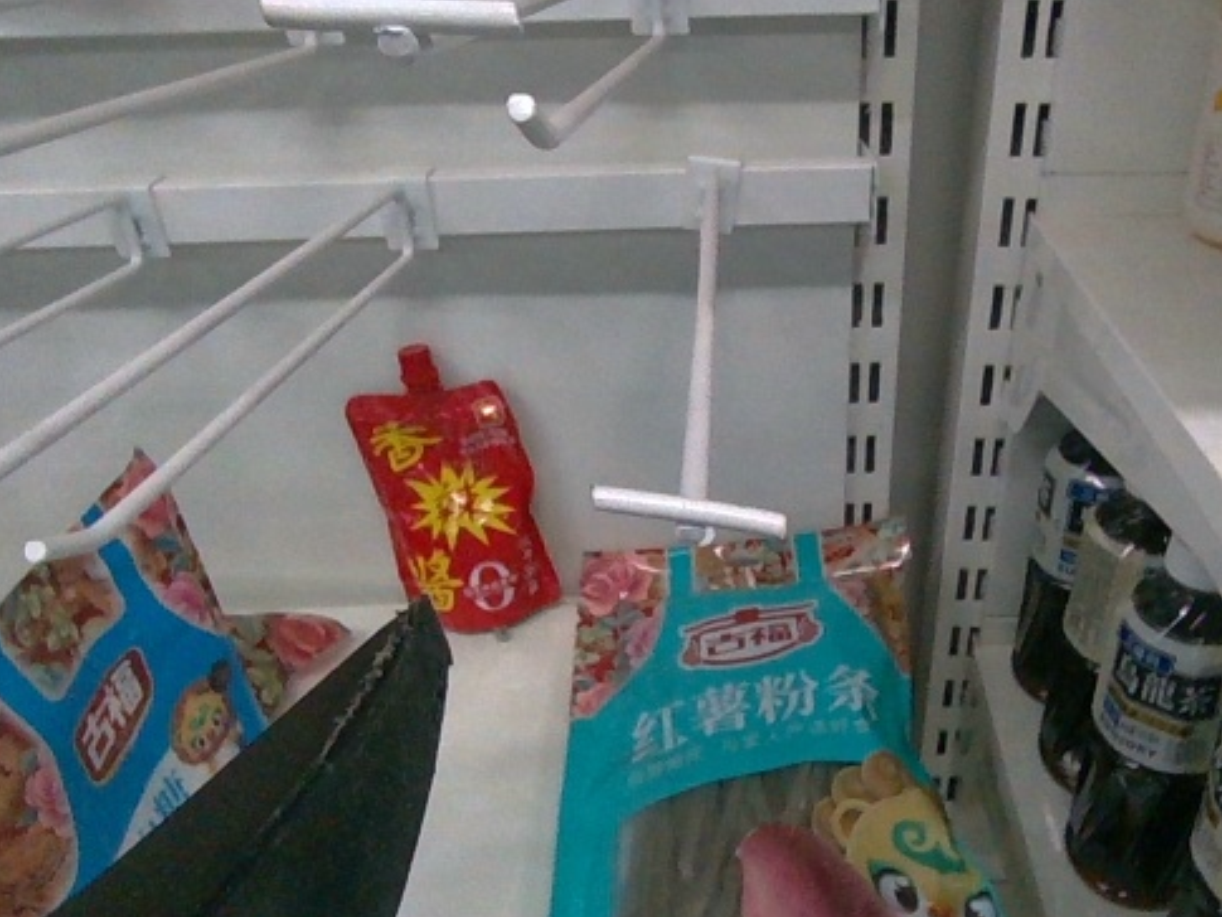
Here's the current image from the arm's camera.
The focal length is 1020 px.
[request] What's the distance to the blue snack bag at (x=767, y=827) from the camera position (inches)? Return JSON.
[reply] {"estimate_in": 16.8}
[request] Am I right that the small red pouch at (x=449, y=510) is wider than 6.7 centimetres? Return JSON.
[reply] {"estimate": true}
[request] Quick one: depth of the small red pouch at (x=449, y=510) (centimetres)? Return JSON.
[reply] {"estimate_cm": 57.9}
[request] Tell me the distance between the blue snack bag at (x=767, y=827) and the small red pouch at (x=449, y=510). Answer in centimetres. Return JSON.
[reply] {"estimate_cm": 26.5}
